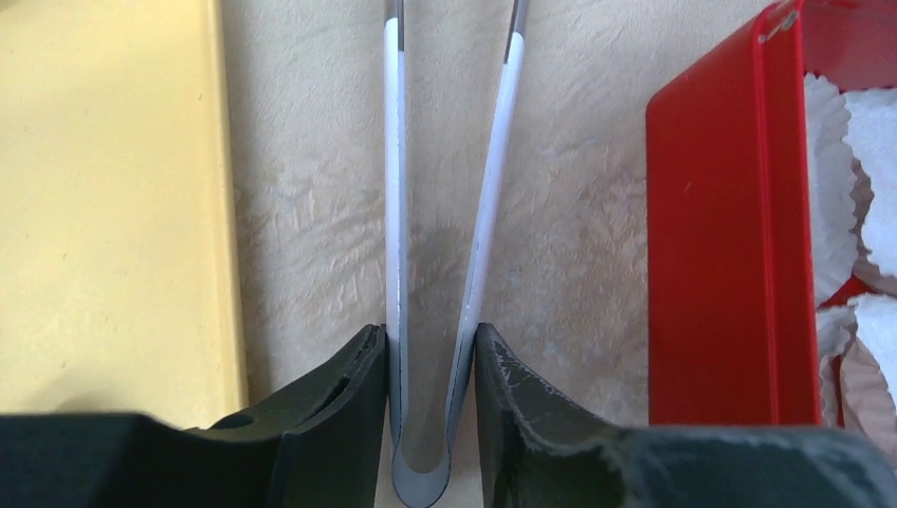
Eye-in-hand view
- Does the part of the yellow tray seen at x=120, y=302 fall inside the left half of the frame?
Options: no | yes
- yes
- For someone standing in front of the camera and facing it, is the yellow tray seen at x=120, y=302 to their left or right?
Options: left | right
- right
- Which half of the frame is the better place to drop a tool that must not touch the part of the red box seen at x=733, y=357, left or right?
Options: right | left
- left
